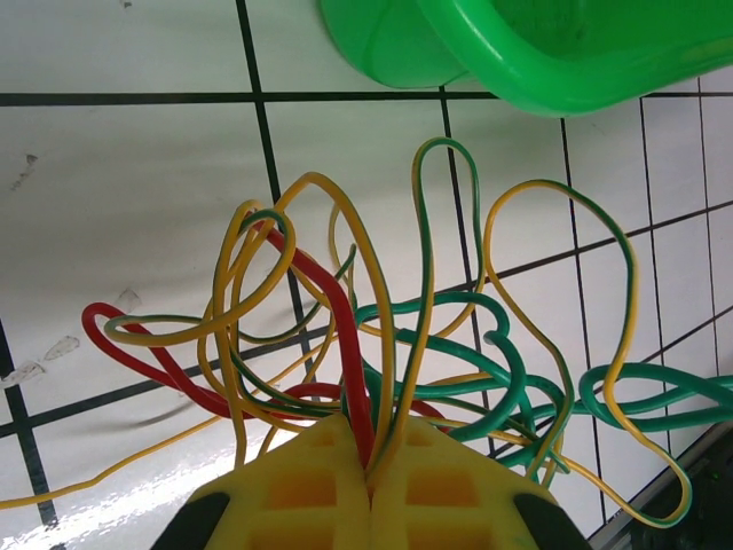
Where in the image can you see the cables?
(347,355)

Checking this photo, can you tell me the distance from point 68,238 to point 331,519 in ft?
0.449

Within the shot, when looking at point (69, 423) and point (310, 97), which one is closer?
point (69, 423)

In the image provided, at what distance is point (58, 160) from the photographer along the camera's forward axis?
0.478ft

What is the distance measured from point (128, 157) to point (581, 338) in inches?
11.12

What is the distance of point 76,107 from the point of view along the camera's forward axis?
148mm

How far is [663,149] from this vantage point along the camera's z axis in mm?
355

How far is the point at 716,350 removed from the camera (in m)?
0.417

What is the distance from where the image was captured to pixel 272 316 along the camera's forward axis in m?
0.186

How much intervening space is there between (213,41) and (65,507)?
0.172 m

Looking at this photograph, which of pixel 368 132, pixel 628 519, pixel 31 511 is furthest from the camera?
pixel 628 519

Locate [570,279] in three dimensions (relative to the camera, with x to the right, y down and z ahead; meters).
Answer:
(0.135, 0.001, 0.294)

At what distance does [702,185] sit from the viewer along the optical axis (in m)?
0.394

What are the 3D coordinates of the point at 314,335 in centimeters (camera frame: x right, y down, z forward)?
(-2.2, 2.5, 19.6)

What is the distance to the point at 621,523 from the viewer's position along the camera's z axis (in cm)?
33.4

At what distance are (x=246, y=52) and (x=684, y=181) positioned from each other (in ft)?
1.219

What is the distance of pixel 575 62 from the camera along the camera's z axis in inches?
5.34

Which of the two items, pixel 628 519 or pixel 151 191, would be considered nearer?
pixel 151 191
